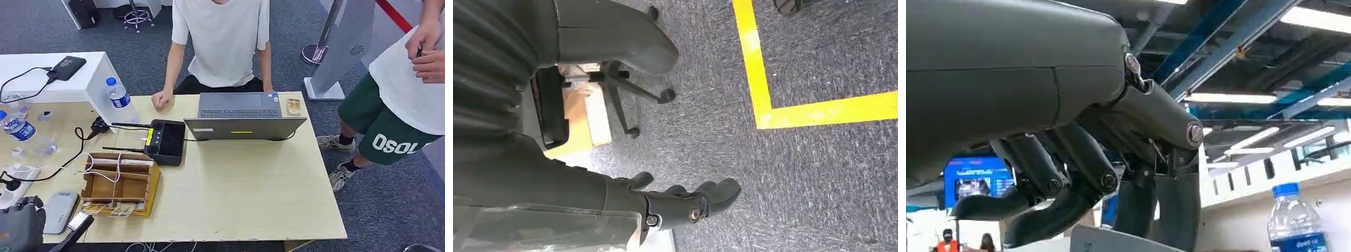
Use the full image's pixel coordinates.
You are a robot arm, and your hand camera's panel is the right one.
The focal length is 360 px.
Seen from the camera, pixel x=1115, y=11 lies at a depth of 350.3cm.
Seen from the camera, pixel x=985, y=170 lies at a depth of 584.0cm.
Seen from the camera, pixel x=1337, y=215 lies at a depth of 62.9cm.
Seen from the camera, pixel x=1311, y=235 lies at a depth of 37.6cm.
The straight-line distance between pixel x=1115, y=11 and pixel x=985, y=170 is 361.2cm.
